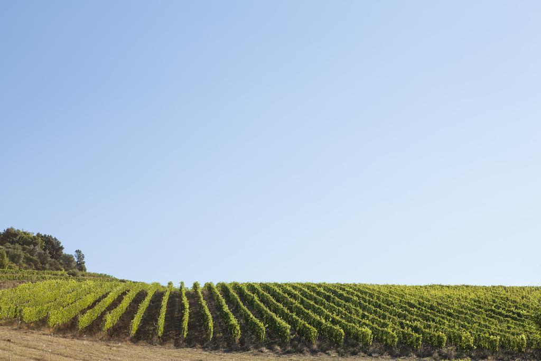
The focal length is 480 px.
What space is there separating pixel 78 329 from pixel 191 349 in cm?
1003

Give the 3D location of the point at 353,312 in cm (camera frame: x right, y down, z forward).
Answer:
(834, 1332, 4853)

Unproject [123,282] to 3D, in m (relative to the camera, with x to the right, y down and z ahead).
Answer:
(-21.78, 15.10, 71.25)

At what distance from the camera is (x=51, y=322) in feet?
132

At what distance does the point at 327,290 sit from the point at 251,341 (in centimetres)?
2045

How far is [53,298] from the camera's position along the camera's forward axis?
4891cm

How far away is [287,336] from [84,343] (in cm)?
1611

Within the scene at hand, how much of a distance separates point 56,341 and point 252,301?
73.6 ft

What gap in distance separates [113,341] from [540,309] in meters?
35.4

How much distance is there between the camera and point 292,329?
142 feet

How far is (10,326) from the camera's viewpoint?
40.2m

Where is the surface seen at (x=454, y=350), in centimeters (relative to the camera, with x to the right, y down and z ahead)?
(1538, 1425, 4031)

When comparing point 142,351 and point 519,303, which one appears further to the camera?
point 519,303

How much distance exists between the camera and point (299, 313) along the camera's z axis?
47.9 metres

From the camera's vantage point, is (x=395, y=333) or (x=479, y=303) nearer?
(x=395, y=333)

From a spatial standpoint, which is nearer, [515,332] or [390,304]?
[515,332]

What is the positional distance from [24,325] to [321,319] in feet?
83.4

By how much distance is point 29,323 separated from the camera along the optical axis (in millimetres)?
40531

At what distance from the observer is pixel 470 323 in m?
46.7

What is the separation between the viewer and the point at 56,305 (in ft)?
146

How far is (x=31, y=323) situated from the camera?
40562mm
